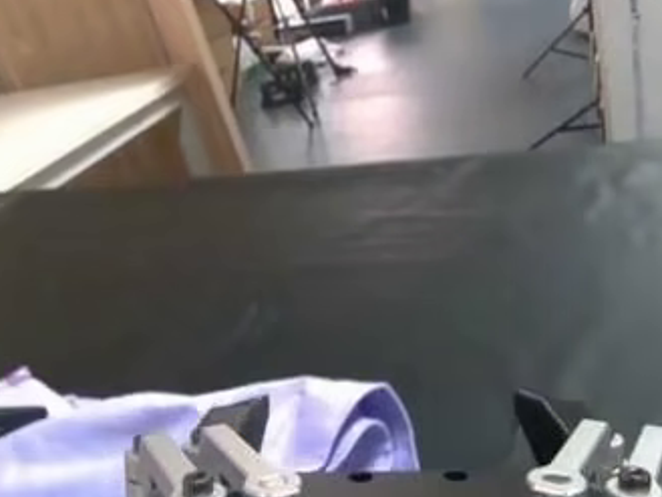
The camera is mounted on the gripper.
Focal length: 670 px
**Question:** Would you say the sleeve near column 349, row 415 or point column 214, row 91 is farther from the camera?
A. the sleeve near column 349, row 415
B. point column 214, row 91
**Answer:** B. point column 214, row 91

**Question:** Would you say point column 381, row 31 or point column 101, row 190 is farther from the camera?
A. point column 381, row 31
B. point column 101, row 190
**Answer:** A. point column 381, row 31

**Question:** Would you say point column 530, row 117 or point column 85, row 153 is farther from the camera?
A. point column 530, row 117
B. point column 85, row 153
**Answer:** A. point column 530, row 117

